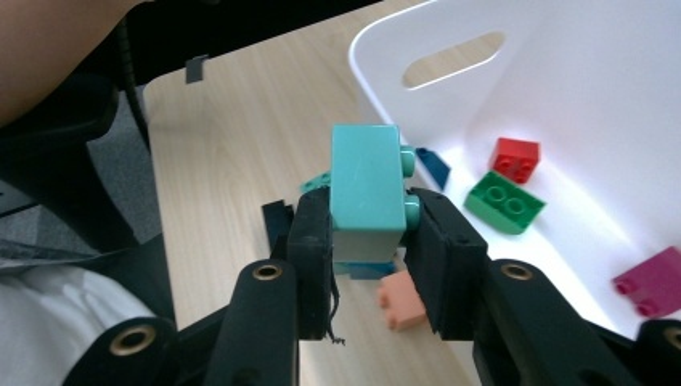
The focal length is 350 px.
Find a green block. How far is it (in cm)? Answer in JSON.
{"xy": [505, 200], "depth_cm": 26.9}
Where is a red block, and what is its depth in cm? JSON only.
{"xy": [516, 160], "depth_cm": 27.5}
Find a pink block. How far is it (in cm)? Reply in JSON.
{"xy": [654, 282], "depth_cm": 22.3}
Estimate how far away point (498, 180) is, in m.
0.274
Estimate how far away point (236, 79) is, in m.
0.417
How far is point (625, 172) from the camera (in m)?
0.251
